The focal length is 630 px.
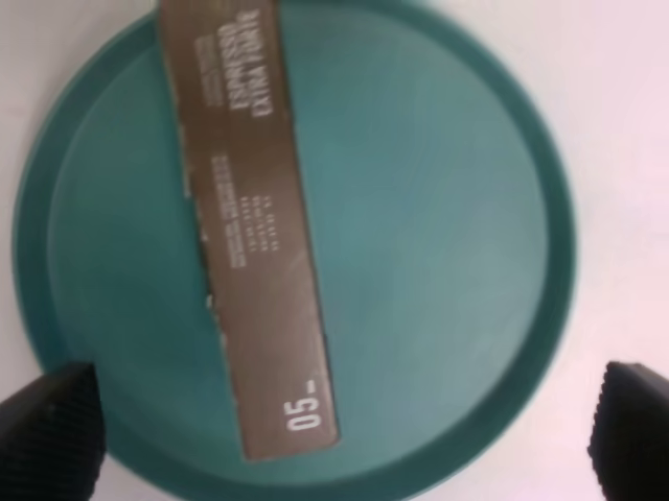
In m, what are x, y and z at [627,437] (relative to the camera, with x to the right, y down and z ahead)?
(0.049, 0.031, 0.108)

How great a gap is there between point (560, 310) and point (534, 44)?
10.9 cm

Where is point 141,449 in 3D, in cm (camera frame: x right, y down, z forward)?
(-8.8, 9.0, 28.9)

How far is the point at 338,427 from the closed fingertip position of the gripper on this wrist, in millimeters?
104

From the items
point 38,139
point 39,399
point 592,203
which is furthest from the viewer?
point 592,203

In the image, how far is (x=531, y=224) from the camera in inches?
10.54

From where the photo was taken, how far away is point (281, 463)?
0.30 metres

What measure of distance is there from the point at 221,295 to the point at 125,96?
100 mm

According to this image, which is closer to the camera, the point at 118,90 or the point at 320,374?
the point at 320,374

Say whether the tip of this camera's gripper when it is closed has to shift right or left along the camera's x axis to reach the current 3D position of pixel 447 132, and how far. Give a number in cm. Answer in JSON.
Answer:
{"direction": "right", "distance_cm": 4.3}

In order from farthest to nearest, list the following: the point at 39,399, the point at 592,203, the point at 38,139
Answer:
the point at 592,203
the point at 38,139
the point at 39,399

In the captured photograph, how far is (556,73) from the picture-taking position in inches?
10.06

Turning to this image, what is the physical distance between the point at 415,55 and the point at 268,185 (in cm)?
9.5

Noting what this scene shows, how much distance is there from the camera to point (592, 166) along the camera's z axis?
26.6cm

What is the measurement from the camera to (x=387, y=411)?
29.1 cm

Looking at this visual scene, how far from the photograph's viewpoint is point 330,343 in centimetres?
28.2

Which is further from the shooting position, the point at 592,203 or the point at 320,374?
the point at 592,203

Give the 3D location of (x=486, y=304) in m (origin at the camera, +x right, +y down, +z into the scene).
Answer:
(0.065, 0.023, 0.278)

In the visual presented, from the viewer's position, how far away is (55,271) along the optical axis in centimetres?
26.9

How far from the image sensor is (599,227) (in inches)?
10.74

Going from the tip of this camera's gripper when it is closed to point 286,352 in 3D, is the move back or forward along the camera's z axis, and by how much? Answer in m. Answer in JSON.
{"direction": "forward", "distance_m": 0.087}

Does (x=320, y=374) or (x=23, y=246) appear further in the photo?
(x=23, y=246)

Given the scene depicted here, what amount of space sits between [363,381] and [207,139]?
144 mm

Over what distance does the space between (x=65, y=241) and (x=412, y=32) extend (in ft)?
0.54

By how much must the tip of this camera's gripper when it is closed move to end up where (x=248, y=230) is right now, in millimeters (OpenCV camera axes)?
(-30, -36, 75)

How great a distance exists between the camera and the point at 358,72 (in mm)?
251

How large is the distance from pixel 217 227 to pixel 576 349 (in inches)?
7.01
